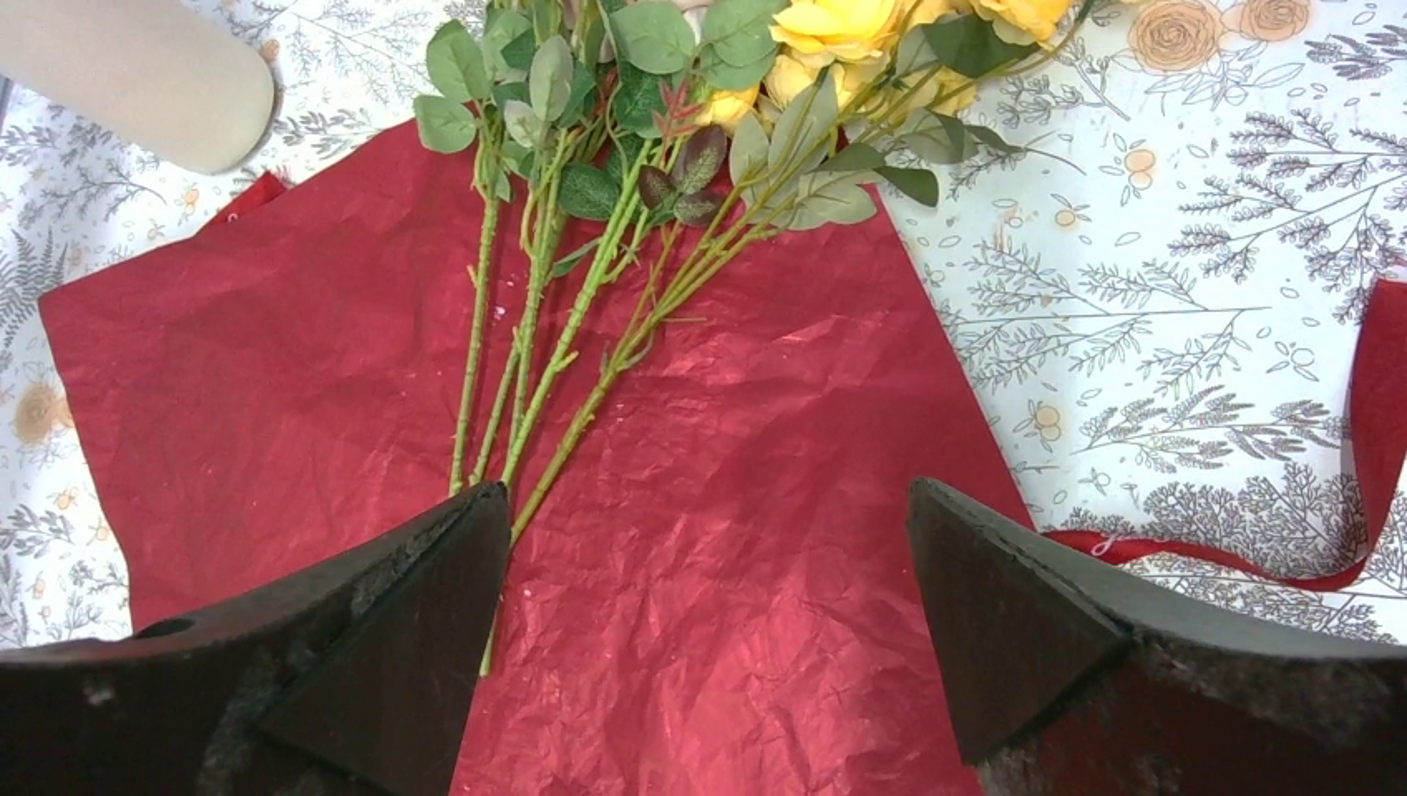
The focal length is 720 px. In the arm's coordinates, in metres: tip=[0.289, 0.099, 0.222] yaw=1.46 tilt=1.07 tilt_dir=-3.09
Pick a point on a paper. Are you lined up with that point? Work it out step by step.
Paper: at (715, 667)
Going straight down, the gripper lands at: (839, 515)
Gap right in the picture: about -0.063 m
Gap up in the picture: about -0.073 m
Picture right, in the arm's axes = (cos(yaw), sin(yaw)) = (cos(1.46), sin(1.46)) = (0.111, 0.994)
Picture up, in the arm's axes = (-sin(yaw), cos(yaw)) = (-0.994, 0.111)
Move = gap right * picture right + gap up * picture up = -0.063 * (0.111, 0.994) + (-0.073) * (-0.994, 0.111) = (0.066, -0.071) m
Target = tip + move = (0.289, 0.099) + (0.066, -0.071) = (0.355, 0.028) m
Length of the move = sqrt(0.066^2 + (-0.071)^2) = 0.097 m
Lined up (within 0.02 m)? 0.097 >= 0.02, so no
